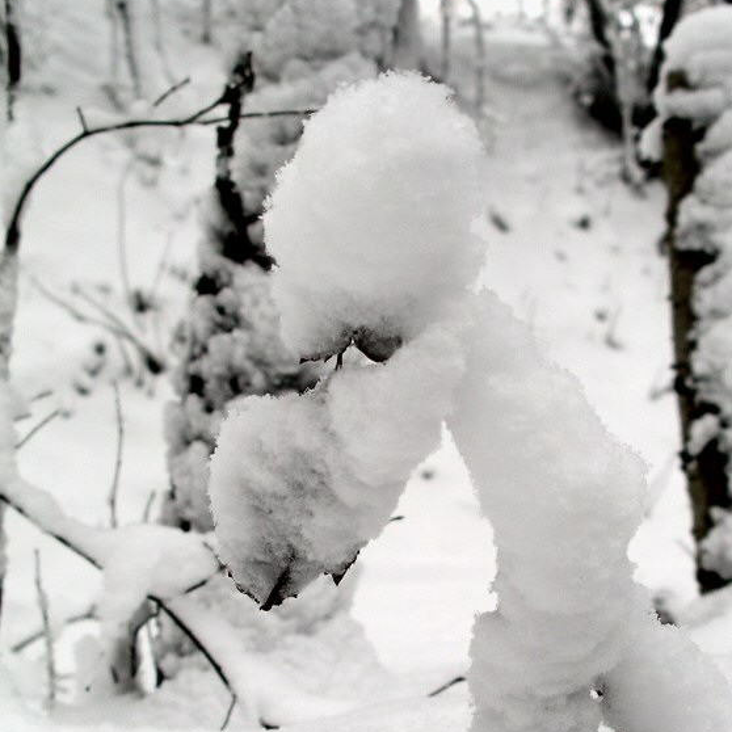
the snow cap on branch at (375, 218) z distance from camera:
25.8 in.
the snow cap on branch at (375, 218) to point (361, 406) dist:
4.5 in.
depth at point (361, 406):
26.8 in.
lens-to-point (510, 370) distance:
28.7 in.
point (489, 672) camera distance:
31.1 in.
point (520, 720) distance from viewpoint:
30.7 in.
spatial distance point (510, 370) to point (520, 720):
9.8 in.
